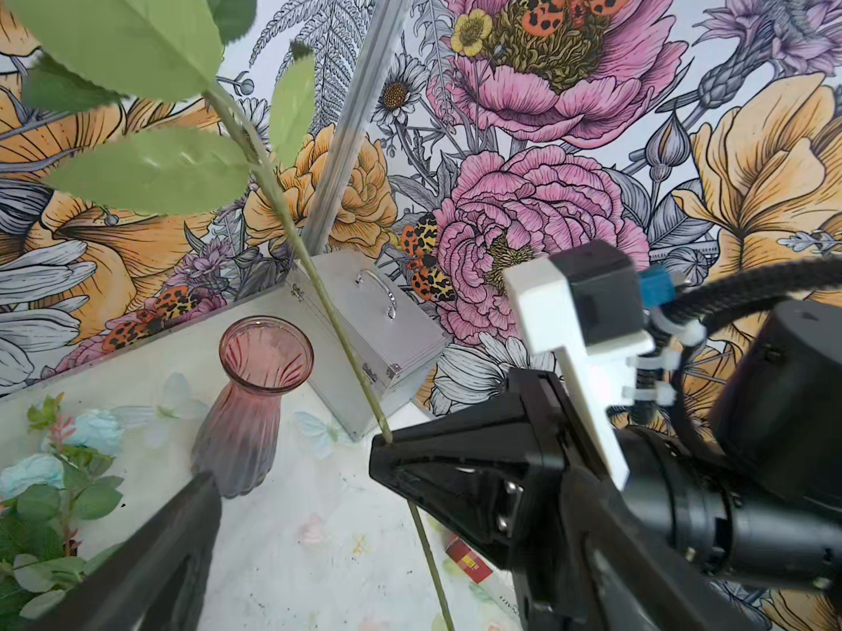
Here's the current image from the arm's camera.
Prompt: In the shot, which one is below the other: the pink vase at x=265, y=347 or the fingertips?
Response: the fingertips

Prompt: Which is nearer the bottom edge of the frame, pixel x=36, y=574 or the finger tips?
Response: pixel x=36, y=574

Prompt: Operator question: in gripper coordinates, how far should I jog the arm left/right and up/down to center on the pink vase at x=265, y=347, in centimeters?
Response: left 14.6, down 17.2

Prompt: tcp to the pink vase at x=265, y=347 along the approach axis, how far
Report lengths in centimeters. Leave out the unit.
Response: 28.7

